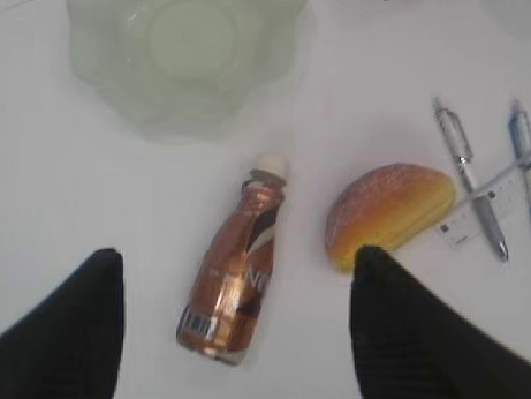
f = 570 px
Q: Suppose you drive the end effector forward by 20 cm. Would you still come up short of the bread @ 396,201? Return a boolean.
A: true
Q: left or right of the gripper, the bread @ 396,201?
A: Right, no doubt.
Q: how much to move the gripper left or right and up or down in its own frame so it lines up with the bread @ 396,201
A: It's 12.5 cm to the right and 12.8 cm down in the gripper's frame.
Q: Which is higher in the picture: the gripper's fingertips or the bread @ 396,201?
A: The bread @ 396,201 is higher in the picture.
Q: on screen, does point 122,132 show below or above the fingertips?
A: In the picture, point 122,132 is above the fingertips.
